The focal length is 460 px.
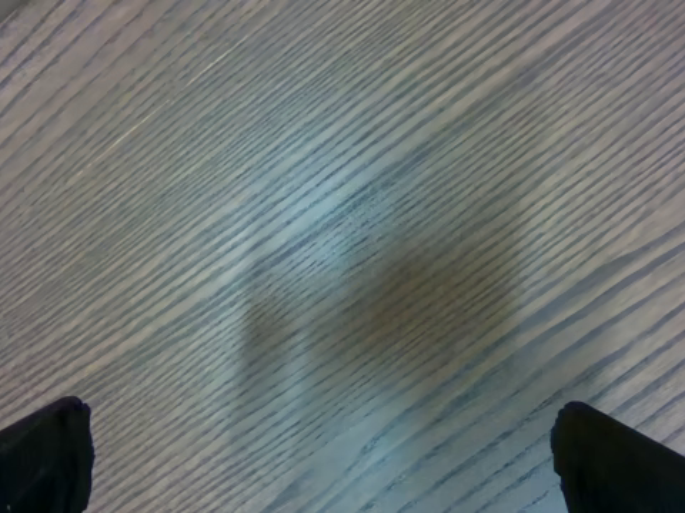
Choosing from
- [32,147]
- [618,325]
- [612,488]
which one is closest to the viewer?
[612,488]

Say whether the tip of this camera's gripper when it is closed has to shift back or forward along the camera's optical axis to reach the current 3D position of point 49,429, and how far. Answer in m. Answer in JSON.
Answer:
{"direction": "back", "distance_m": 0.019}

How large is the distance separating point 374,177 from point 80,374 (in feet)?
0.528

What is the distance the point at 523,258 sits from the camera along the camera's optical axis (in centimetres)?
19.2

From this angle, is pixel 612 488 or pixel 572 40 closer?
pixel 612 488

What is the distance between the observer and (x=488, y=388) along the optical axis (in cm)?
19.3

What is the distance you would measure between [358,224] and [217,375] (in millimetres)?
91

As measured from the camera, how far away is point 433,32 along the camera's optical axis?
0.637 ft

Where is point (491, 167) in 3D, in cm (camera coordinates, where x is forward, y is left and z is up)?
(19.2, -6.2, 3.7)

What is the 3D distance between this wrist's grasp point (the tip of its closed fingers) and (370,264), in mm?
108

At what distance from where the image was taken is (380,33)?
19.6 centimetres

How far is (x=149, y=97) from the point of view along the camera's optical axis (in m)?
0.206

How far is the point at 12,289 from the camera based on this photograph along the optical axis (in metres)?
0.213

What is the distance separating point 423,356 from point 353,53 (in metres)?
0.133

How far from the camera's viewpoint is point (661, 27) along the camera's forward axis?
7.33 inches

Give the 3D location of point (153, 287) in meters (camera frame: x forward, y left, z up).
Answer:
(0.206, 0.085, -0.014)

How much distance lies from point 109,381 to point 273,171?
0.122m

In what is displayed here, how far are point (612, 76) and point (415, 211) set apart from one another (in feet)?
0.315

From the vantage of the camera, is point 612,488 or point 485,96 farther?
point 485,96

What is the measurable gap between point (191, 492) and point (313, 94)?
0.605 feet

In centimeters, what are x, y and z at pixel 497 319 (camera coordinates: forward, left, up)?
(19.3, -6.4, -2.6)

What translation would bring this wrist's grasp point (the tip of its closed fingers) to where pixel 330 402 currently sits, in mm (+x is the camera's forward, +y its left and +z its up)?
(105, 3, -28)

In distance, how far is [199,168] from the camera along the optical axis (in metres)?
0.204

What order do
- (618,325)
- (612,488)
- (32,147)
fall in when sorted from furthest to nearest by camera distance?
(32,147) → (618,325) → (612,488)

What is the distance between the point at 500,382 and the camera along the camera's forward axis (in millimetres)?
193

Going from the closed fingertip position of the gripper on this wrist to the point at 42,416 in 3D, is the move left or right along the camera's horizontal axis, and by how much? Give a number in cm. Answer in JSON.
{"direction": "left", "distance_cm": 4.8}

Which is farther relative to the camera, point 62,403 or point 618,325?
point 618,325
